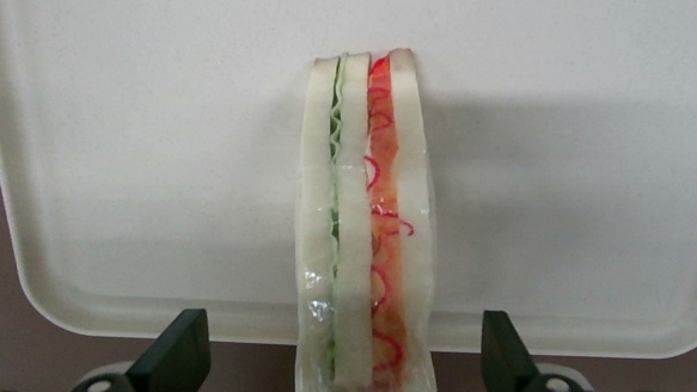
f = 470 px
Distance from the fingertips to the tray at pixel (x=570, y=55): 0.153m.
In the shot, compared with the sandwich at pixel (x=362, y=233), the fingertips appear lower.
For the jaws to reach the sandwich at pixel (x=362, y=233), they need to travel 0.005m right, 0.031m up and 0.002m back.
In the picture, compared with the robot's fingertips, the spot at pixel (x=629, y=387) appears lower.
